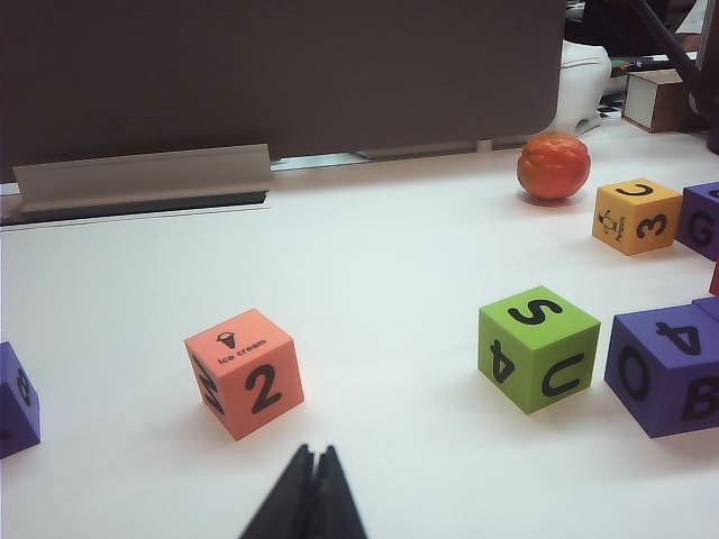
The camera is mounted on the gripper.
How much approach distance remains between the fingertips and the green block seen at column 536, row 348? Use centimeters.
16.1 cm.

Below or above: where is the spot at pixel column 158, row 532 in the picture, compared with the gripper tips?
Below.

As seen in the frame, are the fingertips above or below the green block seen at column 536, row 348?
Below.

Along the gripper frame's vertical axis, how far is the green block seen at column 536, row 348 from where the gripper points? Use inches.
4.2 in down.

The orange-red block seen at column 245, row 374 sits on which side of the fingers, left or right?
Left.

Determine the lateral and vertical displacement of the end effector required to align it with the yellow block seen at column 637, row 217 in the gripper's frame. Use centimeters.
23.9 cm right, 11.5 cm down.

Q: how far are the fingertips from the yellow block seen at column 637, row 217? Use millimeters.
437 mm.

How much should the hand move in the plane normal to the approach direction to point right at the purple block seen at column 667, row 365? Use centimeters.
16.1 cm right, 9.9 cm down.

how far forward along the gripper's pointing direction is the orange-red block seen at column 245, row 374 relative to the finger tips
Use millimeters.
158 mm.

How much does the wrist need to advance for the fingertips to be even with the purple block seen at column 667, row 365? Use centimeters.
14.0 cm.

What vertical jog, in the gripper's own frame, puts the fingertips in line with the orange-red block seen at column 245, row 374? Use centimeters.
12.7 cm down.

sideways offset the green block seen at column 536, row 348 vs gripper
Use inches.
4.0 in right.

